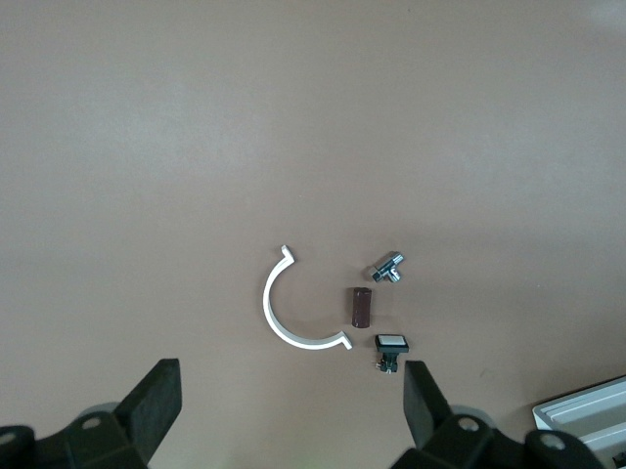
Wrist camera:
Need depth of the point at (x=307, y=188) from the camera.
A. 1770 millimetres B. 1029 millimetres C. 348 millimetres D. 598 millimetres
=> D
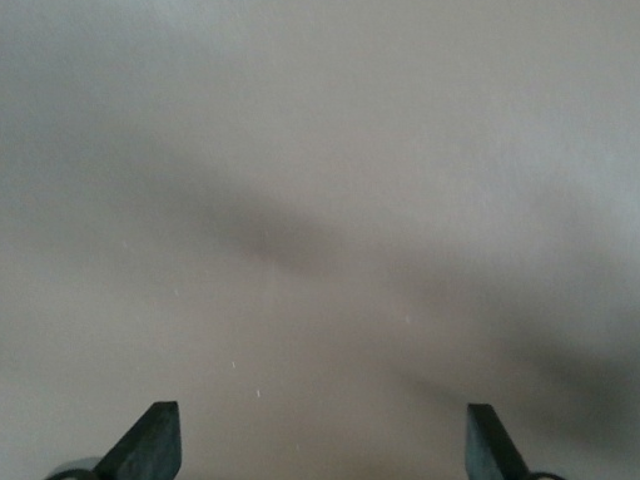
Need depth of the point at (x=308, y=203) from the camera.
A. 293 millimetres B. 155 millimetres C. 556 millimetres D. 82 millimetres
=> A
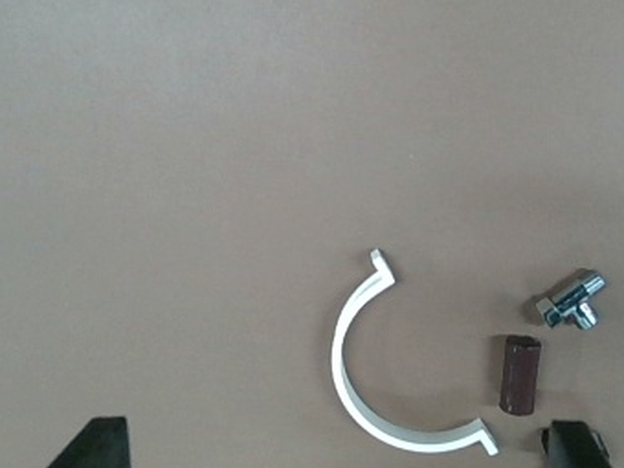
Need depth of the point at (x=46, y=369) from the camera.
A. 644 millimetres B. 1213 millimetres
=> A
